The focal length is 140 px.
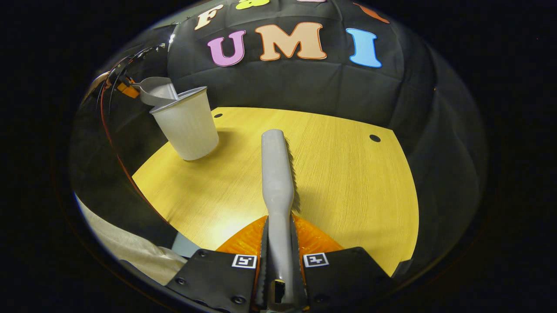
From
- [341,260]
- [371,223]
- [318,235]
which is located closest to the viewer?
[341,260]

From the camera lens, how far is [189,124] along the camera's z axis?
344mm

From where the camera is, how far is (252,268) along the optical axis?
61 mm

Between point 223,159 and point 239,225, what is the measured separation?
258 millimetres

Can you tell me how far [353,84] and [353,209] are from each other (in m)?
0.583

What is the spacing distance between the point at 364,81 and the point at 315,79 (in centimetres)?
22.6

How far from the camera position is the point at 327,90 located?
0.532m

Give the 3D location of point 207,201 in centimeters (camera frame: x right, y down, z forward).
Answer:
(-18.0, 9.4, 34.4)

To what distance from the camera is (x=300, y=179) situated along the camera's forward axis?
1.241 feet

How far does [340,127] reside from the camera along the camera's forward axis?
1.802ft

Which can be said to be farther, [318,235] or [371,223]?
[371,223]

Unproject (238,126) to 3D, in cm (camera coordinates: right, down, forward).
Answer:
(-16.6, -22.9, 61.1)

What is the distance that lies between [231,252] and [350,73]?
725 millimetres

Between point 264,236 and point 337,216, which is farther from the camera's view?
point 337,216

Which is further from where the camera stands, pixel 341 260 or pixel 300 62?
pixel 300 62

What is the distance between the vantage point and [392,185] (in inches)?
12.86

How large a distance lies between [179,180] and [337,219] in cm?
48.7

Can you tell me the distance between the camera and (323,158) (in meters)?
0.428

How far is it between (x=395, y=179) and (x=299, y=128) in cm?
43.2

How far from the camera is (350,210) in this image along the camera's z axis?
298mm

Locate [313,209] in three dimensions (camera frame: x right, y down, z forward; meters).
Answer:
(0.090, 0.103, 0.314)

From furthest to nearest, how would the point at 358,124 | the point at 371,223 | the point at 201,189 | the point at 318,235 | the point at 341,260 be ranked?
the point at 358,124 > the point at 201,189 > the point at 371,223 > the point at 318,235 > the point at 341,260

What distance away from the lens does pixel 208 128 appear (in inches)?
16.44
